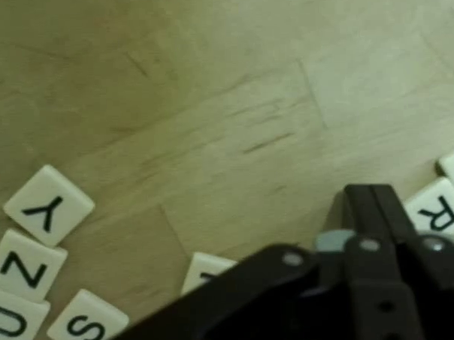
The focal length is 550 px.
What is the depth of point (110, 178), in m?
0.16
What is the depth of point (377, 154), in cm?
17.3
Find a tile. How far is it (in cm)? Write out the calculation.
Pixel: (49, 204)
Edges: (25, 183), (71, 229)
Size in pixels = sqrt((71 - 25)^2 + (229 - 183)^2) = 65 px
Actual size: about 1.9 cm
Depth = focal length * actual size / size in pixels = 550 * 1.9 / 65 = 16.1 cm
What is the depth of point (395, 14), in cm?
15.9
